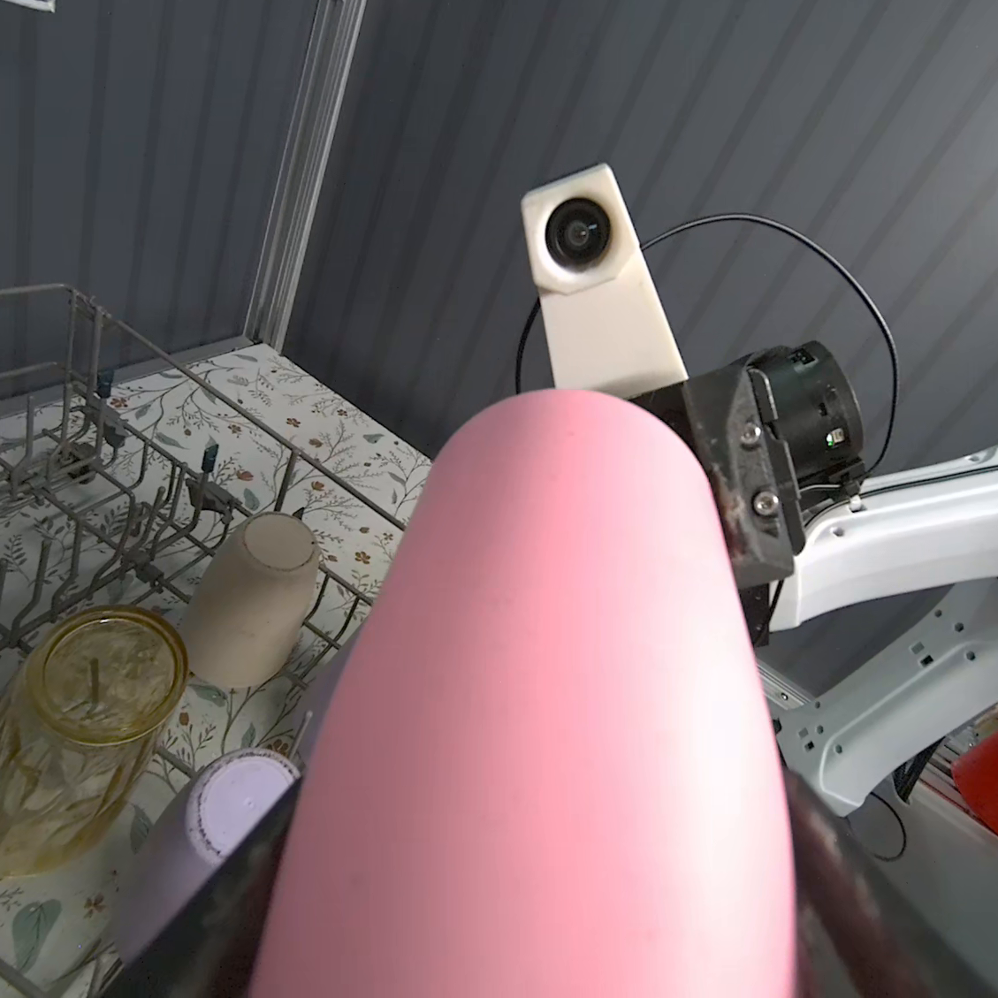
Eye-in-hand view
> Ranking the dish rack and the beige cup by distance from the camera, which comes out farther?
The dish rack
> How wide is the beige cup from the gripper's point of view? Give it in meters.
About 0.069 metres
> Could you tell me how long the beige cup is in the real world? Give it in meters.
About 0.128 metres
